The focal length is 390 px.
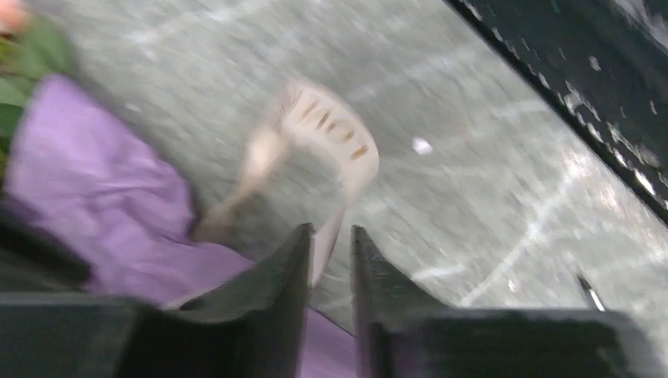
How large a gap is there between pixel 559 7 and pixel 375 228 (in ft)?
0.58

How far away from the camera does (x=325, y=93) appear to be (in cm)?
26.6

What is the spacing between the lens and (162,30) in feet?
0.97

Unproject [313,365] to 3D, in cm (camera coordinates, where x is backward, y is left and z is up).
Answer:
(-26.0, 1.3, -11.8)

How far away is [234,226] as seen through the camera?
28.0 cm

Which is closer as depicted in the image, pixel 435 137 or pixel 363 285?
pixel 363 285

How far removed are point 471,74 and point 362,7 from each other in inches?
3.40

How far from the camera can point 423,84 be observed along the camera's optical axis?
0.826ft

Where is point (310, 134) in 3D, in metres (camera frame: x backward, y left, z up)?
(-0.267, 0.015, 0.037)

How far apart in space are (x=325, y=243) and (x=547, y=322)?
0.23 m

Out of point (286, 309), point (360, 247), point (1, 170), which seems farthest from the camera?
point (1, 170)

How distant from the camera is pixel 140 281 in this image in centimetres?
22.3

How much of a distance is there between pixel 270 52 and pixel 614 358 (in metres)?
0.28

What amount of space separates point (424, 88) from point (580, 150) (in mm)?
102

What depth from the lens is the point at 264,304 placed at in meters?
0.08

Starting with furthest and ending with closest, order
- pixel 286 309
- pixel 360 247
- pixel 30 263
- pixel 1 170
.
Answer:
pixel 1 170 → pixel 30 263 → pixel 360 247 → pixel 286 309

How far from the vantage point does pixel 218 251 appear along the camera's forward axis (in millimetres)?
234

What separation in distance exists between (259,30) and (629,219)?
0.27 m

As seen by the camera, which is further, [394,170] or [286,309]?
[394,170]

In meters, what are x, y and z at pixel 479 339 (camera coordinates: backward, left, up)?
(-0.032, -0.012, -0.013)

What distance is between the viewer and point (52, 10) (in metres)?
0.32

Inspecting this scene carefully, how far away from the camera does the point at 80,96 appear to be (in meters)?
0.27

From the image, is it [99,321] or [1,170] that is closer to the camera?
[99,321]
